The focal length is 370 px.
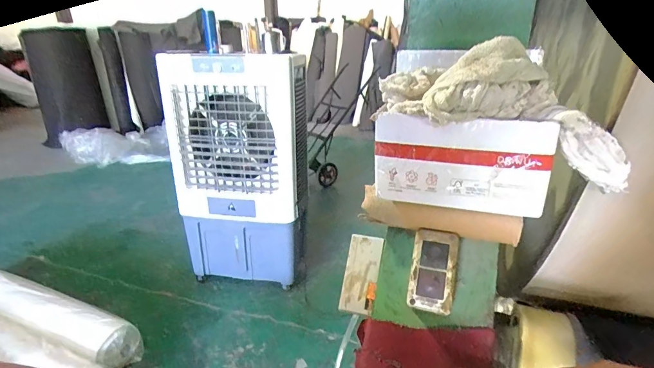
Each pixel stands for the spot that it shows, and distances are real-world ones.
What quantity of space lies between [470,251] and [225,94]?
75.27 inches

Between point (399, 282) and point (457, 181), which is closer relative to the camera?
point (457, 181)

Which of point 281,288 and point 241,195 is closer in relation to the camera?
point 241,195

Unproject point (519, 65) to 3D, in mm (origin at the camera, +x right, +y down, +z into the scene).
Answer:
(159, -97, 303)

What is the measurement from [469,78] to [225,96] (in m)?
1.97

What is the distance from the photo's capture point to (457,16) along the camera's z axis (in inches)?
14.69

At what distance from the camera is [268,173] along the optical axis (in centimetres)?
212.4

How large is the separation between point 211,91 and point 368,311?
6.156 ft

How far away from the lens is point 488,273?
0.38 meters

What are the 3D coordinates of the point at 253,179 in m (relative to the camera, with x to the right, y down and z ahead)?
(-0.430, -0.025, 2.163)

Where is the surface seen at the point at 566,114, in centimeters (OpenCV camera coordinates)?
(18.6, -5.4, 28.6)

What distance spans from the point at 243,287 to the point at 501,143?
7.925ft

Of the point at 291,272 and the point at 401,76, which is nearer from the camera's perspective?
the point at 401,76

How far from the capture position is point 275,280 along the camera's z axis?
2.50 meters

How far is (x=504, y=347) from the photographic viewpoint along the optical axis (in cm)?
58.2

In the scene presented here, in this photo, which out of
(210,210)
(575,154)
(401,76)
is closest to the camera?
(575,154)

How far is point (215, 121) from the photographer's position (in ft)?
6.99

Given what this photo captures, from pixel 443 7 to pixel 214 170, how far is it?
1.97 meters

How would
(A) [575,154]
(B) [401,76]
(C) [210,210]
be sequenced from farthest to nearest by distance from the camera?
(C) [210,210] → (B) [401,76] → (A) [575,154]

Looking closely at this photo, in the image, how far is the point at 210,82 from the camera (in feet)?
6.38

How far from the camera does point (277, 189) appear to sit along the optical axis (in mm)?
2204

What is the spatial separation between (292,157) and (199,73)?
2.149ft

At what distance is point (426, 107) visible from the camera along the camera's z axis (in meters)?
0.30
